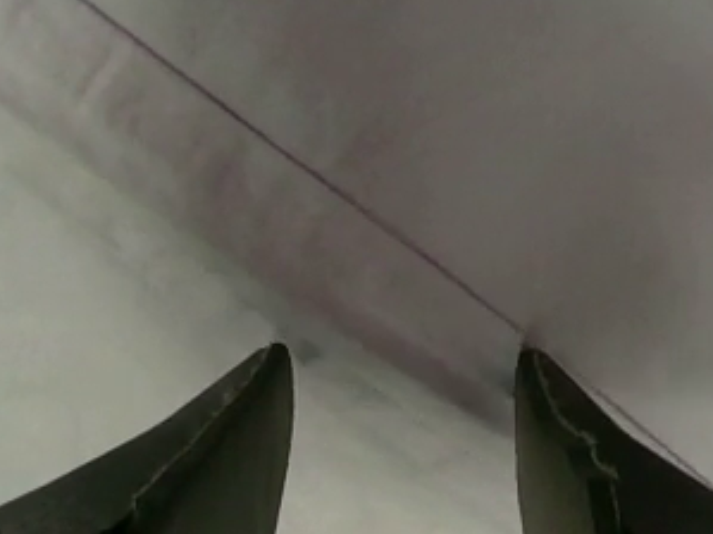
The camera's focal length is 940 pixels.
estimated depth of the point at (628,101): 104 mm
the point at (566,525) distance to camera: 90 mm
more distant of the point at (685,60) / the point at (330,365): the point at (330,365)
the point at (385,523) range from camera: 184 mm
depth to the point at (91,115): 123 mm
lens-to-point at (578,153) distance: 111 mm
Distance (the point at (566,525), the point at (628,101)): 47 mm
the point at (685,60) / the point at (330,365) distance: 76 mm
